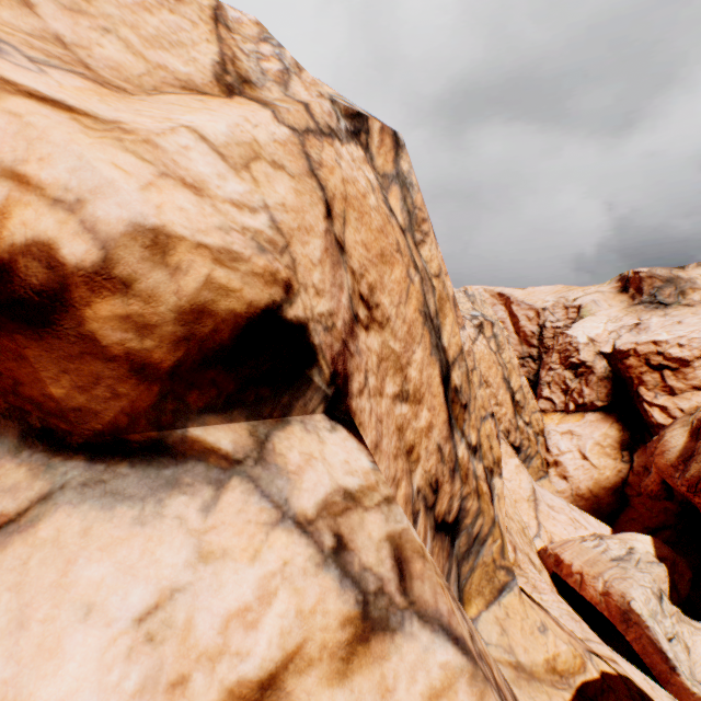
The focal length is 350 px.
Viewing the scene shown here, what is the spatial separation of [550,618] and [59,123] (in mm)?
16500

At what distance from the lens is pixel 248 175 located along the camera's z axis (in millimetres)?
4113

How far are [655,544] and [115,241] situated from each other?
27182mm

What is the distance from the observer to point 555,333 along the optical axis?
45750 mm

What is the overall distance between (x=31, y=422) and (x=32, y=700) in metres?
2.05

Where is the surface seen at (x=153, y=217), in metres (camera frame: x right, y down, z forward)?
(-1.65, -1.12, 2.94)

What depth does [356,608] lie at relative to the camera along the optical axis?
10.0 feet

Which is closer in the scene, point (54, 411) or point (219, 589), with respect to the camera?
point (219, 589)

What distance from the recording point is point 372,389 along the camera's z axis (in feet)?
19.4

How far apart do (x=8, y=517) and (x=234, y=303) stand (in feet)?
8.05

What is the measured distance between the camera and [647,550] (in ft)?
61.3

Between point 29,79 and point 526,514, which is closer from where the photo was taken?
point 29,79

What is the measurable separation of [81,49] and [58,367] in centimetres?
379

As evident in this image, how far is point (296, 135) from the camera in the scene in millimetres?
5387

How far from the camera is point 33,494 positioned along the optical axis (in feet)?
9.43

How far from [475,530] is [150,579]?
10.5m

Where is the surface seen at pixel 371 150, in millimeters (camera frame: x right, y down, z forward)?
(490, -4589, 8047)

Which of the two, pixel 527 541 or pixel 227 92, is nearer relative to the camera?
pixel 227 92

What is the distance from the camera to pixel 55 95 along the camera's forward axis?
3041 millimetres

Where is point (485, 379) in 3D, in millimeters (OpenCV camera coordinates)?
(11934, 2561, 30922)

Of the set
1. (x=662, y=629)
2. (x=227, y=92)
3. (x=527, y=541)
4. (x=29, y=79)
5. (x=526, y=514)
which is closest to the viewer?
(x=29, y=79)

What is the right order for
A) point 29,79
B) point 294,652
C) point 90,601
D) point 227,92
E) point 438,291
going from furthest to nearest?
point 438,291 > point 227,92 > point 29,79 > point 294,652 > point 90,601

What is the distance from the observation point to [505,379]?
33.3 meters
